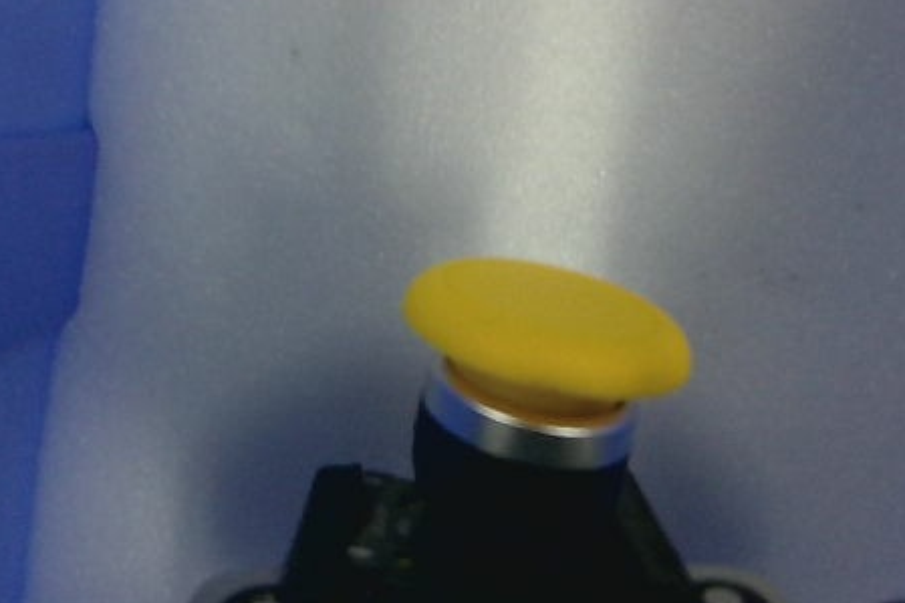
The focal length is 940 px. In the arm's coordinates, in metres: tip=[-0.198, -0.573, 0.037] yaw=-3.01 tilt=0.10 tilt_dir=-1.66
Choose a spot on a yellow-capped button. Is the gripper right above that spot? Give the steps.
Yellow-capped button: pixel (549, 343)
Spot straight below the gripper: (466, 503)
Error right in the image ≈ 0.010 m
Error up in the image ≈ 0.035 m
Image right, in the arm's axes = (cos(yaw), sin(yaw)) = (cos(-3.01), sin(-3.01)) = (-0.991, -0.131)
Image up, in the arm's axes = (-sin(yaw), cos(yaw)) = (0.131, -0.991)
Move = error right × image right + error up × image up = 0.010 × (-0.991, -0.131) + 0.035 × (0.131, -0.991) = (-0.005, -0.036) m
Target = tip + move = (-0.198, -0.573) + (-0.005, -0.036) = (-0.203, -0.609) m
Length of the move = √((-0.005)² + (-0.036)²) = 0.036 m
Lined up (within 0.02 m)? 0.036 ≥ 0.02, so no
